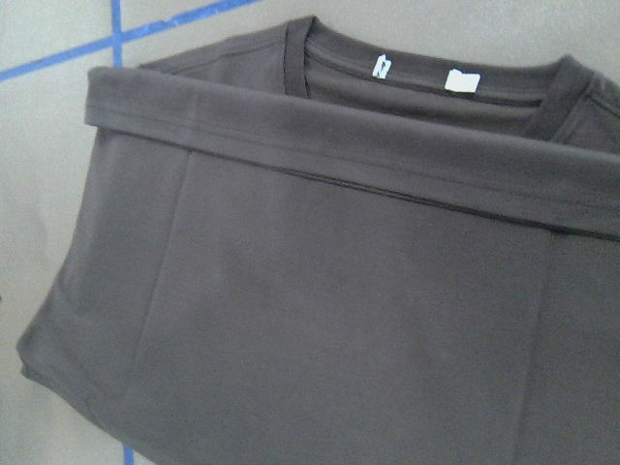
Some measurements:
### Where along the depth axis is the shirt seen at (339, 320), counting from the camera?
30.4 centimeters

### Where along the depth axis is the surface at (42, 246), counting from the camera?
40.9 centimeters

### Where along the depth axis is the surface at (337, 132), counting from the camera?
31.0 centimeters

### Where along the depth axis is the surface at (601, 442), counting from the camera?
25.1 centimeters

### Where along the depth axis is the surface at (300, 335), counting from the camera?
31.3 centimeters

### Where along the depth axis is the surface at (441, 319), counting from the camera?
28.3 centimeters

